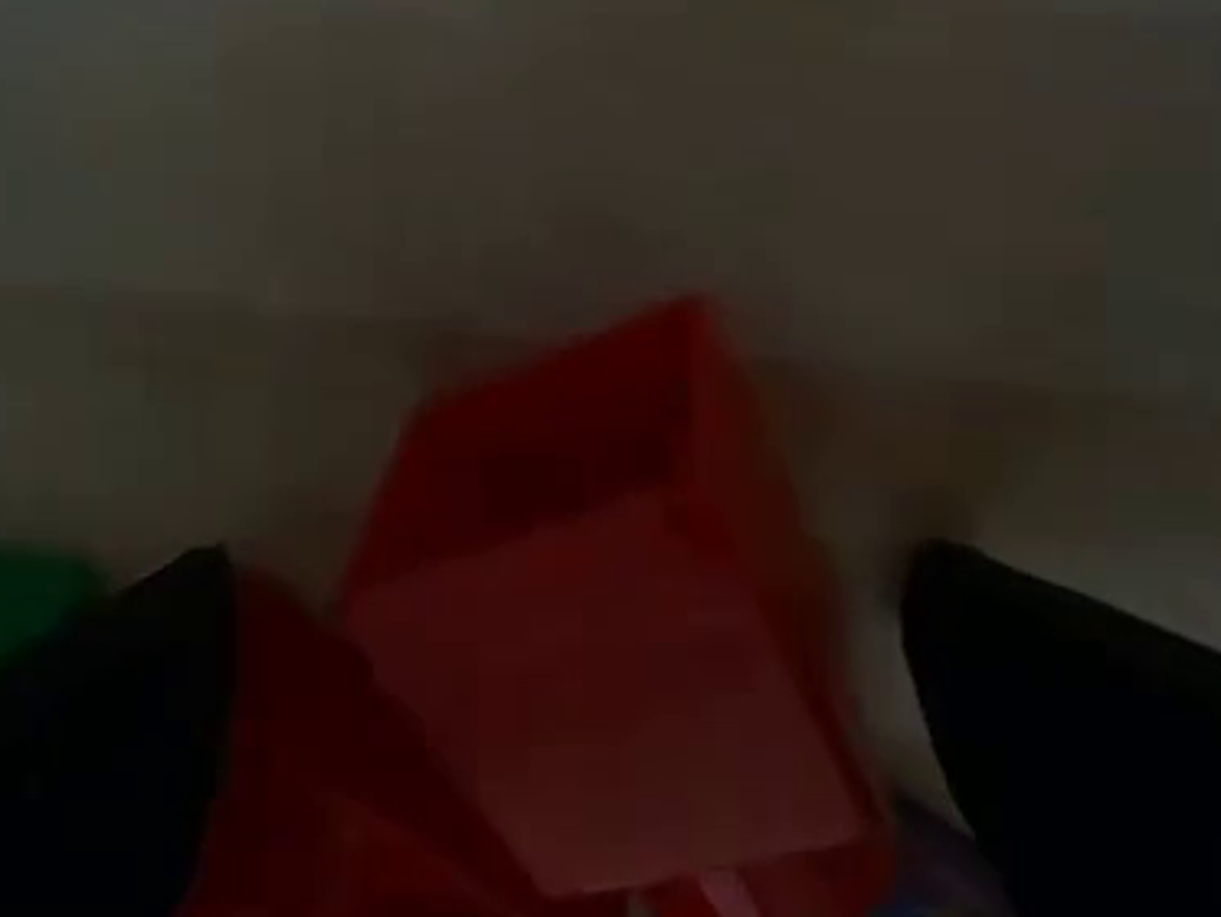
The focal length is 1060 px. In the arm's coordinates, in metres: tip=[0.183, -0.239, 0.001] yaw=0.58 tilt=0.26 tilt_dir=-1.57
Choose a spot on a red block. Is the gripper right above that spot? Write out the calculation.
Red block: pixel (590, 591)
Where the gripper would land: (583, 587)
Gap right in the image ≈ 0.001 m
Gap up in the image ≈ 0.020 m
Image right, in the arm's axes = (cos(yaw), sin(yaw)) = (cos(0.58), sin(0.58)) = (0.836, 0.548)
Image up, in the arm's axes = (-sin(yaw), cos(yaw)) = (-0.548, 0.836)
Move = gap right * image right + gap up * image up = 0.001 * (0.836, 0.548) + 0.020 * (-0.548, 0.836) = (-0.010, 0.017) m
New position = tip + move = (0.183, -0.239) + (-0.010, 0.017) = (0.173, -0.222) m
Distance to move = sqrt((-0.010)^2 + 0.017^2) = 0.01972 m
Lined up (within 0.02 m)? 0.01972 < 0.02, so yes
